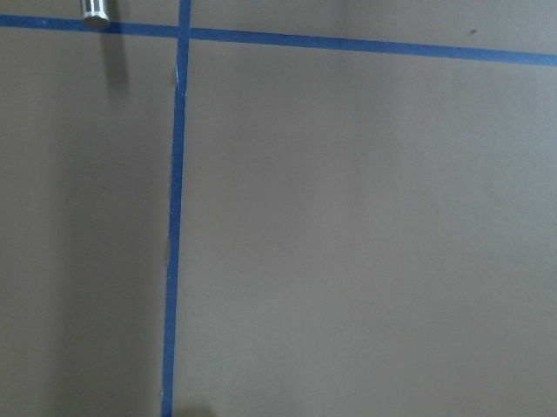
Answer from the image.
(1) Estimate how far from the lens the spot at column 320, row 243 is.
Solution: 14.5 inches
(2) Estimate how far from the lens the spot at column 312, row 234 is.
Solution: 14.5 inches
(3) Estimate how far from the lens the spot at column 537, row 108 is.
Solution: 14.9 inches
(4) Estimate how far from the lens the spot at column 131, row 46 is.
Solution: 13.8 inches
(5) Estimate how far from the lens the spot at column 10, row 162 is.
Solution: 13.7 inches
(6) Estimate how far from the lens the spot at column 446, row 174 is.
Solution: 14.8 inches
